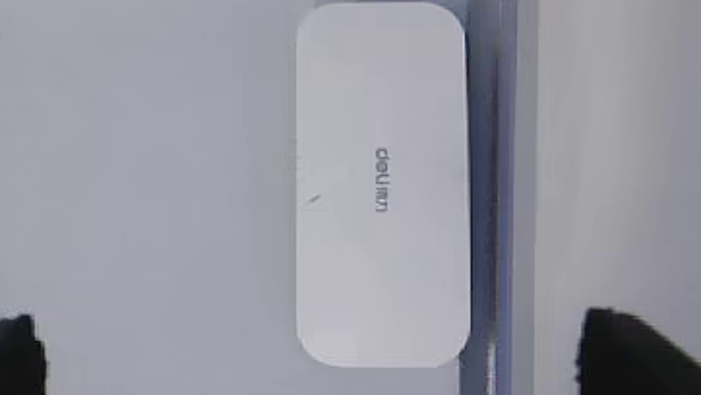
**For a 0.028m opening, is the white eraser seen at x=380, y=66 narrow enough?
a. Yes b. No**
b.

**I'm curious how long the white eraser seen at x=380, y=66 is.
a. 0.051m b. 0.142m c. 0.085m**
b.

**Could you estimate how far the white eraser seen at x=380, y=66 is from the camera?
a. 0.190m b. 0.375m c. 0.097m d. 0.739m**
b.

